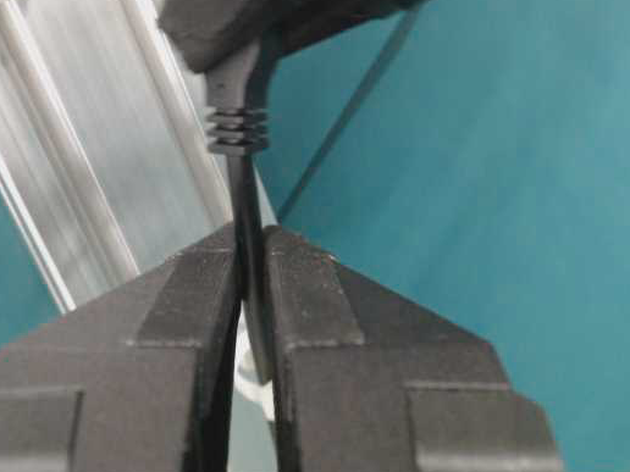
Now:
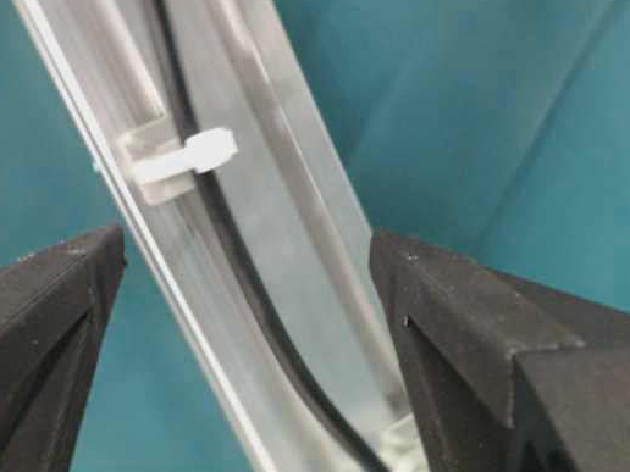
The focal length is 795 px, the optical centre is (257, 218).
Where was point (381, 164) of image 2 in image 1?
hidden
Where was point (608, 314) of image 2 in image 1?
on the gripper
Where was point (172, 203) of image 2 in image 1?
out of view
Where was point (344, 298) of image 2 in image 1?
[185, 156]
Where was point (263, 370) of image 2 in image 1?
[84, 231]
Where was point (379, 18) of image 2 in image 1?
out of view
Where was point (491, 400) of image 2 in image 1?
on the gripper
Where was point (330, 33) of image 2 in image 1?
out of view
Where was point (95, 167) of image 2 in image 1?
out of view
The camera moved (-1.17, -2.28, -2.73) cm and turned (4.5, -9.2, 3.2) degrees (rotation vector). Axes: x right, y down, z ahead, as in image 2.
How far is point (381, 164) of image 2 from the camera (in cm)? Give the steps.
In image 1: hidden, so can't triangulate
Estimated depth ≈ 26.2 cm
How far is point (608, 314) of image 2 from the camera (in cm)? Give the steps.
In image 1: it moves with the camera, so can't triangulate
Estimated depth ≈ 10.5 cm
